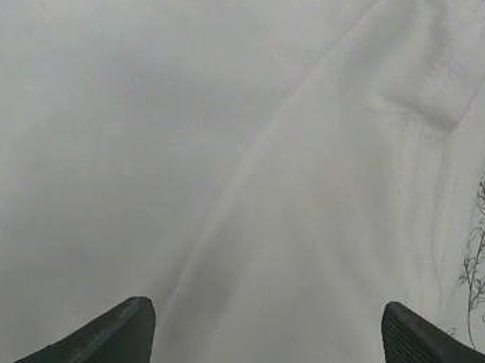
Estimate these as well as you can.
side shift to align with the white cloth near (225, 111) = Left by 1.4 centimeters
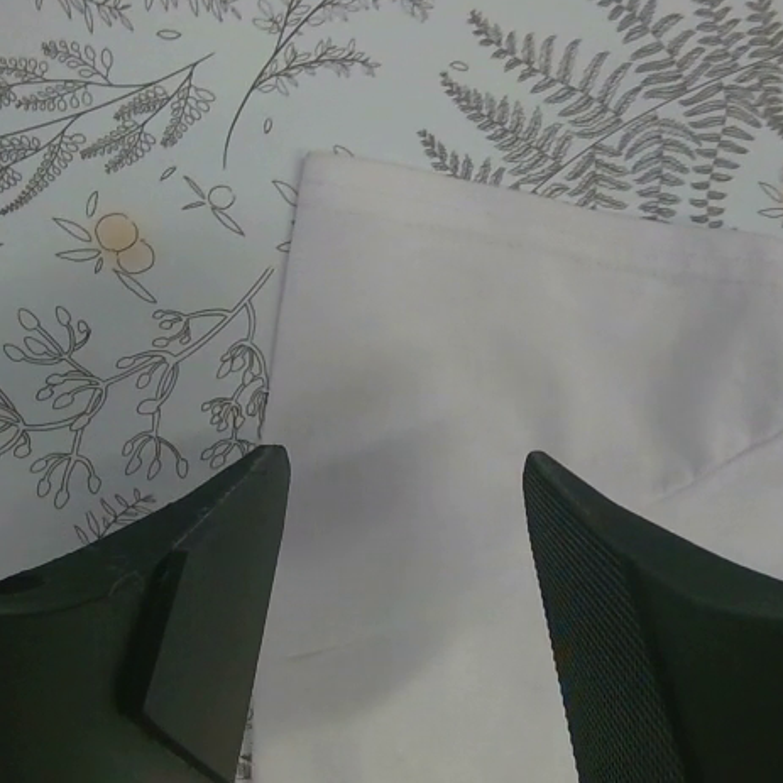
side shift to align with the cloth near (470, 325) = Right by 2.0 centimeters
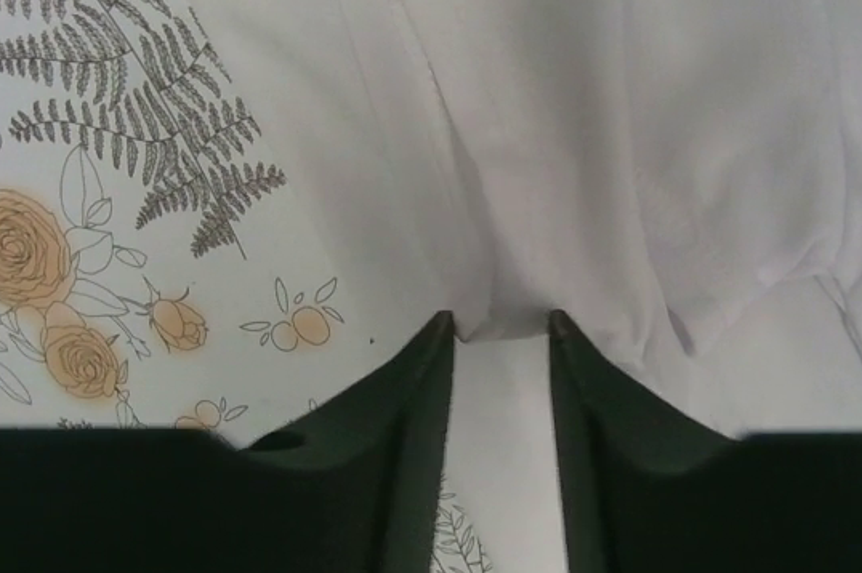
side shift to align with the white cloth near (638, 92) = Right by 3.4 centimeters
